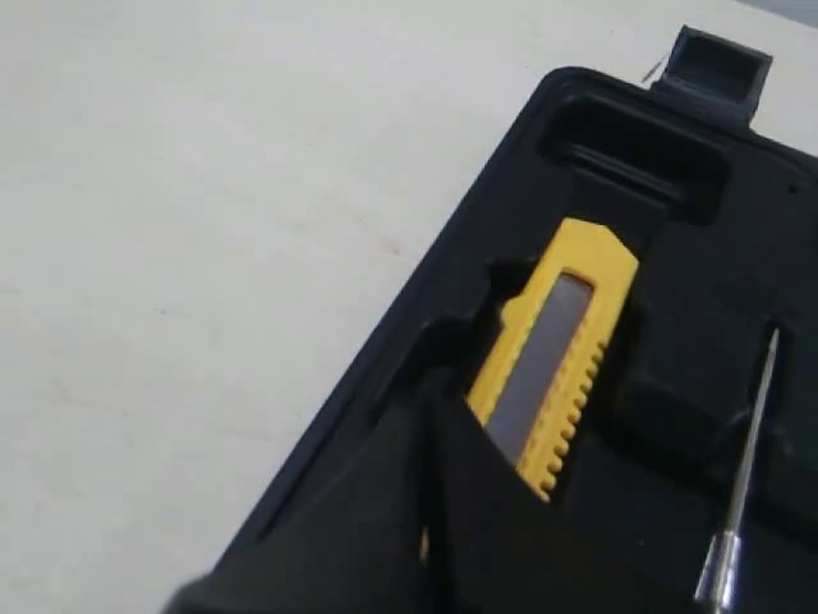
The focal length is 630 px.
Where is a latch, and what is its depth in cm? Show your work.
Location: (722, 63)
Endpoints: (669, 58), (759, 94)
Apparent size = sqrt((759 - 669)^2 + (94 - 58)^2) = 97 px
True size: about 3.0 cm
Distance from the camera = focal length * true size / apparent size = 630 * 3.0 / 97 = 19.5 cm
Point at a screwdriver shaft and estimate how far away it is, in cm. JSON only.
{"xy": [741, 473], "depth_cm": 13.3}
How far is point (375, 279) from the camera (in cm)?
17.3
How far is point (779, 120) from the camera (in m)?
0.230
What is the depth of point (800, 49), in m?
0.256
